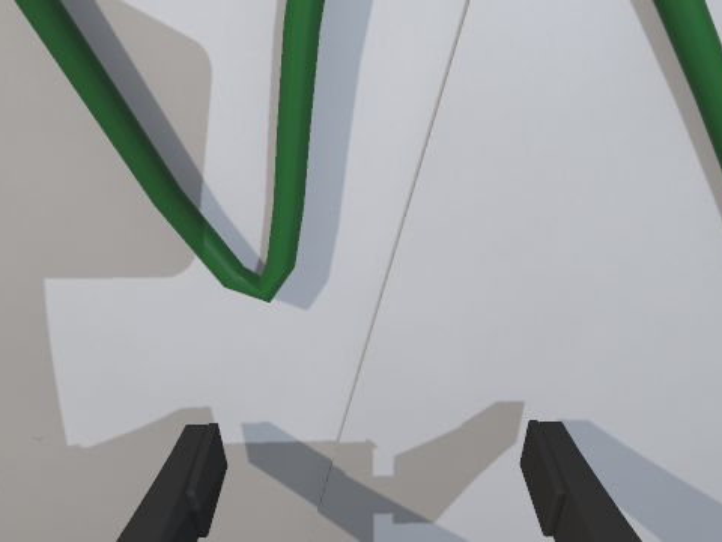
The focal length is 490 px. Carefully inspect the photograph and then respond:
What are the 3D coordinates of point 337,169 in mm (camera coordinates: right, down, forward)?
(-4, -16, 79)

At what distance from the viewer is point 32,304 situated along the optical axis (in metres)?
0.09

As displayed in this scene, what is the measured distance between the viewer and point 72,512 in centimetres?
12.1

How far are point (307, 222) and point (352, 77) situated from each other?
2.5 cm

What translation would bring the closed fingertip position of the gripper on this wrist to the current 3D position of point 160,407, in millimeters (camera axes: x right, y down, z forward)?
(-45, -6, 4)

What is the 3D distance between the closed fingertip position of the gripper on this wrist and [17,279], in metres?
0.07

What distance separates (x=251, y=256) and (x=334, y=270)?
15 millimetres

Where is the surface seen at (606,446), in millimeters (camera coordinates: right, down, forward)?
(57, 40, 113)

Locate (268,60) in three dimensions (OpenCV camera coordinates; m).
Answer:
(-0.013, -0.030, 0.071)

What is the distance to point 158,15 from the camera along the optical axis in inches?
2.64

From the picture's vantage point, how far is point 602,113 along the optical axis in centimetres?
7.5

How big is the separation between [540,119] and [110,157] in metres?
0.07

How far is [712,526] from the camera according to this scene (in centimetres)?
13.1

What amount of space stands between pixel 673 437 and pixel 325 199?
97 millimetres

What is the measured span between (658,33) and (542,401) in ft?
0.23

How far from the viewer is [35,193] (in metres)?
0.08

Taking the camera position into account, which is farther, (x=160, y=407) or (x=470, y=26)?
(x=160, y=407)

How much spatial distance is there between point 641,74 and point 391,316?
56 mm

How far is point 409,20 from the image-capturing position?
2.70 inches

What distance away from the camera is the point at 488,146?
0.08m

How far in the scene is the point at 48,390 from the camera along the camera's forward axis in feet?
0.33
